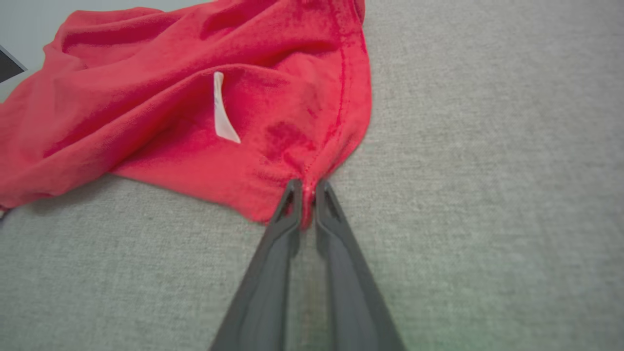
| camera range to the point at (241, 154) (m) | 0.116 |
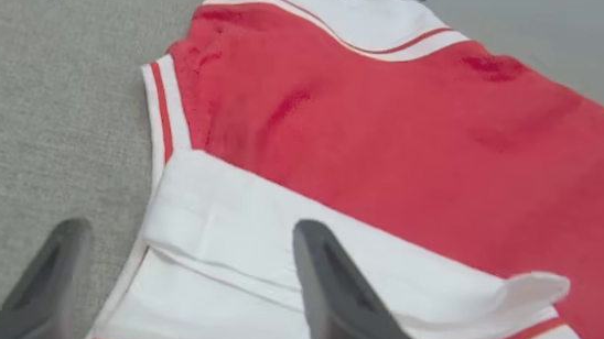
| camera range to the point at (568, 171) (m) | 0.280 |
